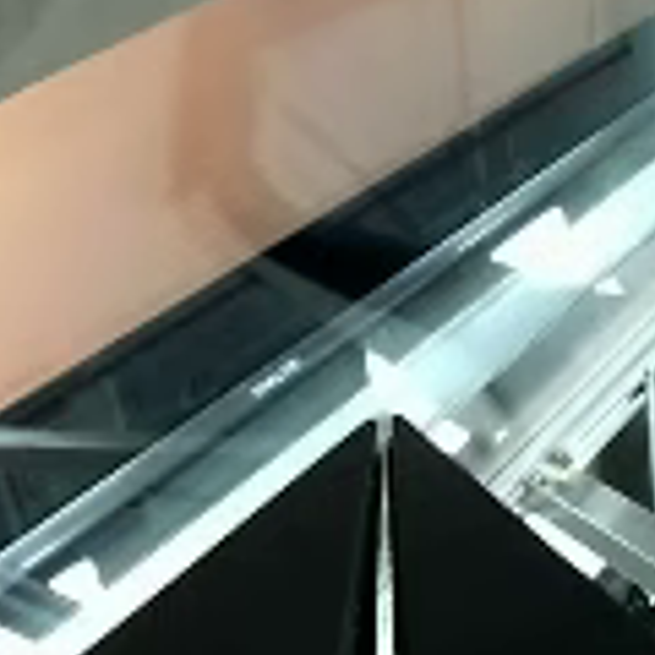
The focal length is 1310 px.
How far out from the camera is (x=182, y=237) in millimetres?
452

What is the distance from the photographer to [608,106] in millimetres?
664

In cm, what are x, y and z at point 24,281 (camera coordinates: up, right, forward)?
(1.4, -9.2, 40.4)

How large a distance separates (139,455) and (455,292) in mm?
186

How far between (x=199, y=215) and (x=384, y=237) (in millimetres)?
107

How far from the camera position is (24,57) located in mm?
369

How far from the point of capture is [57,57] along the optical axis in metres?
0.38

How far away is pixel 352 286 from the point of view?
0.53 meters

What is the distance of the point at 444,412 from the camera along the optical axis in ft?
1.87

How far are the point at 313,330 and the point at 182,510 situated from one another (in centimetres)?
9.0

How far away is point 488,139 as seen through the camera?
1.921 feet

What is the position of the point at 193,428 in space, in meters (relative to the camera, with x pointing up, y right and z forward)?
(-0.036, -0.048, 0.472)

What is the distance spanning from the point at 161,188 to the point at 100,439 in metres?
0.09

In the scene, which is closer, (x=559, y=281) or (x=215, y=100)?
(x=215, y=100)

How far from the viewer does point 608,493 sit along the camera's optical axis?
1.973 ft

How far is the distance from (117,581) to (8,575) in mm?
43

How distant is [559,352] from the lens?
65.3cm

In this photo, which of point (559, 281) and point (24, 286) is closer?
point (24, 286)

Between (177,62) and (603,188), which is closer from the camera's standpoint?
(177,62)

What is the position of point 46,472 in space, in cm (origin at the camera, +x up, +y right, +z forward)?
(-4.6, -8.9, 42.4)

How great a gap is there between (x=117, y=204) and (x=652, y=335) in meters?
0.37
